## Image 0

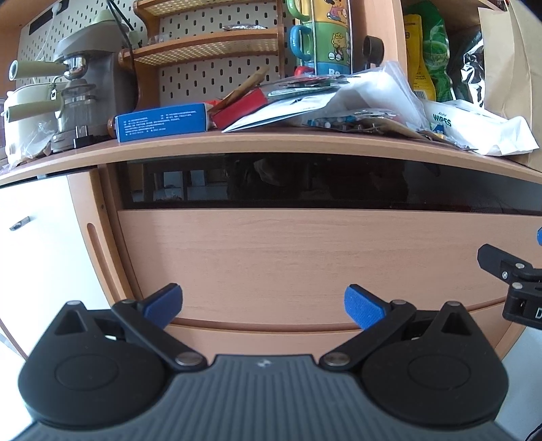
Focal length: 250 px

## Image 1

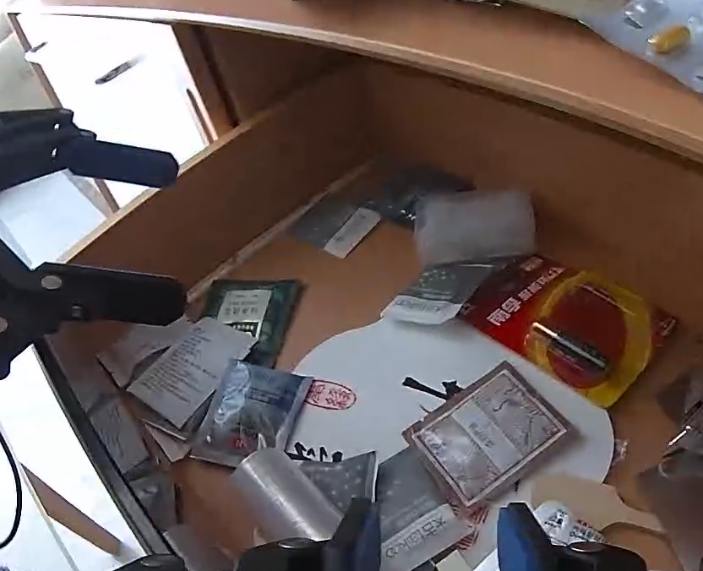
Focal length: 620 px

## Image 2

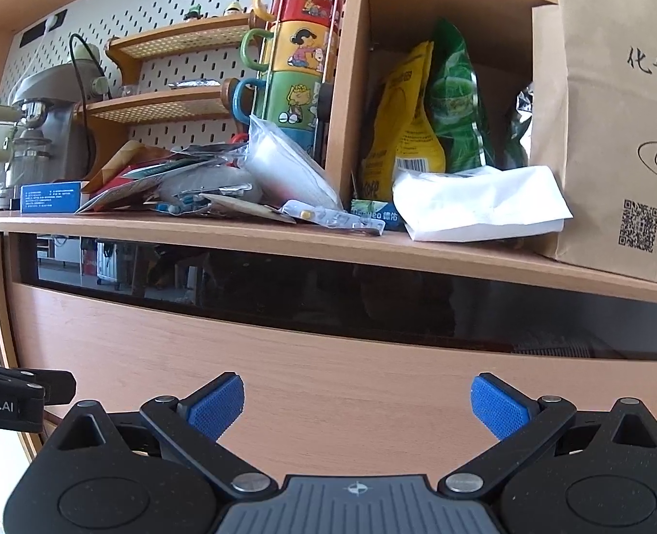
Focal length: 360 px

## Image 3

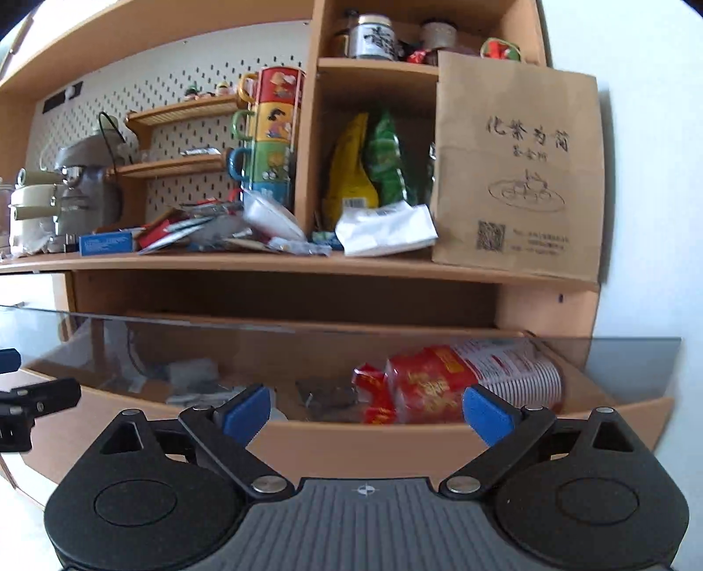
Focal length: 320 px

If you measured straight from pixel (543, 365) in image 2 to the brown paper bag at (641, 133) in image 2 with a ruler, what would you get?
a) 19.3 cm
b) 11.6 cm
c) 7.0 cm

a

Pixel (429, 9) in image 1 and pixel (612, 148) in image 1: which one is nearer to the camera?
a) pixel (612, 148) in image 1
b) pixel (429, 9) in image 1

b

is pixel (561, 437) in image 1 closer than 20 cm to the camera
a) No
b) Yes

a

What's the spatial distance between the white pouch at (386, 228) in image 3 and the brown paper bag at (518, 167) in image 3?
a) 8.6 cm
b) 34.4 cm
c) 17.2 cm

c

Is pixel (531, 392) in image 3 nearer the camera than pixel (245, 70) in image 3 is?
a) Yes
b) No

a

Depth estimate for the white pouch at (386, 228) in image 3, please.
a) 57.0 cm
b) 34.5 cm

b

